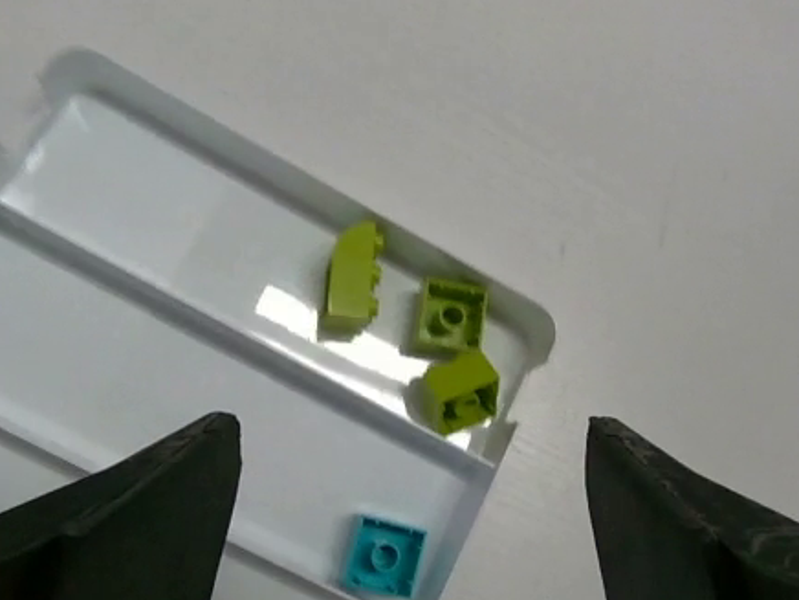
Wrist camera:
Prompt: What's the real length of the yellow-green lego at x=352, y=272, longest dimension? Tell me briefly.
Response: Probably 55 millimetres.

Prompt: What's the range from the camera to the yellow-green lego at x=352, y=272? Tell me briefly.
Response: Roughly 333 millimetres from the viewpoint.

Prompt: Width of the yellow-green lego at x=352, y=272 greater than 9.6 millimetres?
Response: yes

